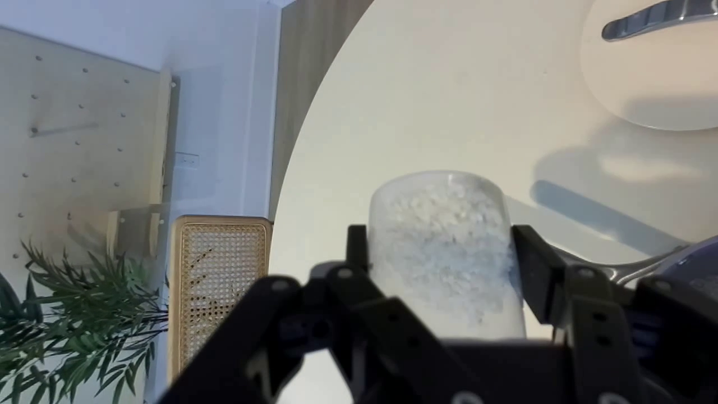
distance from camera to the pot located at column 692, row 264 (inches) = 11.4
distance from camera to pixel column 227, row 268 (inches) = 44.0
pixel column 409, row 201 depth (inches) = 6.5
